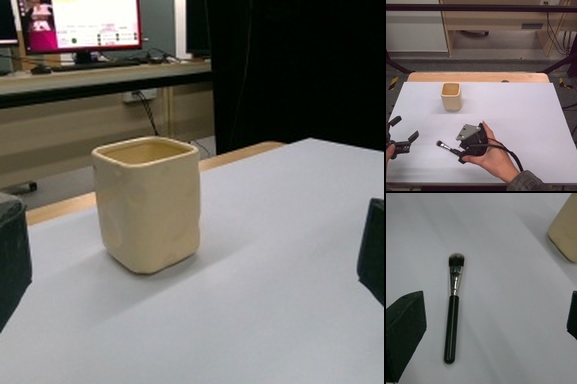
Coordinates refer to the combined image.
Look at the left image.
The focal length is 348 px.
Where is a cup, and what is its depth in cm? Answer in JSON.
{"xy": [147, 200], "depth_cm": 28.4}
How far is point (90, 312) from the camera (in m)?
0.278
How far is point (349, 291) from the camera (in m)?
0.282
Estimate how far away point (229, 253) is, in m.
0.346
